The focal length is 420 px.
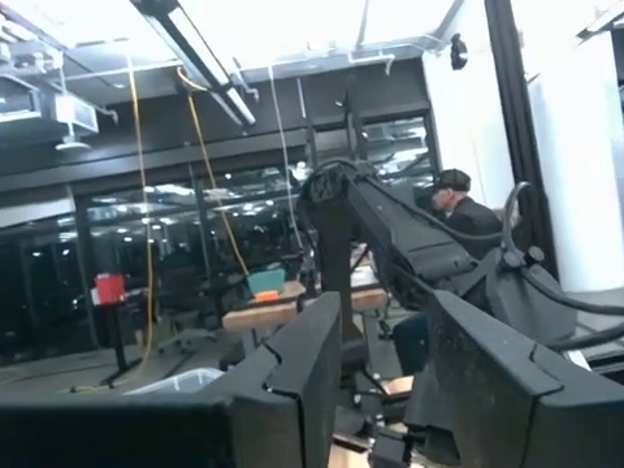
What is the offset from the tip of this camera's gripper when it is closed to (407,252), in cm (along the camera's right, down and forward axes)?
(7.0, -0.2, 28.2)

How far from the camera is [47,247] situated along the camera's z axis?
4.770m

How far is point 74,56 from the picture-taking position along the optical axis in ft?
12.926

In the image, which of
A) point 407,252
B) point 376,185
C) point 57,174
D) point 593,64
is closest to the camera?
point 407,252

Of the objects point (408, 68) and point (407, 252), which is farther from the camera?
point (408, 68)

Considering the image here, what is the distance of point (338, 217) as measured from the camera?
1.941 ft

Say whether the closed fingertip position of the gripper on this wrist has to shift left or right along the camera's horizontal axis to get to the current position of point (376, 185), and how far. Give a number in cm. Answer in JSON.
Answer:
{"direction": "right", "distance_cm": 5.5}

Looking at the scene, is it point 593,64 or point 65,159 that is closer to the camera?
point 593,64

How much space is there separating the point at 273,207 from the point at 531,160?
4106mm

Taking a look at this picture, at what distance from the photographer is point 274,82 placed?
4.833 m

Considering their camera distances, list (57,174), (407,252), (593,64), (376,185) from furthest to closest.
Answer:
1. (57,174)
2. (593,64)
3. (376,185)
4. (407,252)

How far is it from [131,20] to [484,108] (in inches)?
138.07

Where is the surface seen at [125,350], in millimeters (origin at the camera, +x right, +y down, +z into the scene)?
(-1926, 1212, 4551)

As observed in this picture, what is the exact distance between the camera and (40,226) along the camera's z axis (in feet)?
15.701

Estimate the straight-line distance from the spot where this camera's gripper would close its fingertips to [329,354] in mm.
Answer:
35

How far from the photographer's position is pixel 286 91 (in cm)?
482.6

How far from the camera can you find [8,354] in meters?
4.739

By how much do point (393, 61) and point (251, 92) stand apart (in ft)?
5.662

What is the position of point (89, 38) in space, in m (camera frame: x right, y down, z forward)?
(-1.877, -1.659, 3.751)

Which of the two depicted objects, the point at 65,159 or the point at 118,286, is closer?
the point at 118,286

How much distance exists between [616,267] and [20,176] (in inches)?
248.13

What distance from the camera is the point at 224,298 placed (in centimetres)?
460.9

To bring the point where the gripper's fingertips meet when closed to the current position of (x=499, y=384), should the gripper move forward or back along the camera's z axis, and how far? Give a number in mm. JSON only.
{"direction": "back", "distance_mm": 43}

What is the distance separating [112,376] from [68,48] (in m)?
2.944

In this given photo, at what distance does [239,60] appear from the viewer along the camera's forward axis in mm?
4401

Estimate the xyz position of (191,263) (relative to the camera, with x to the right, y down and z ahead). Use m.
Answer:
(-1.277, 0.315, 4.664)

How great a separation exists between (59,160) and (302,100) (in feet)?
8.908
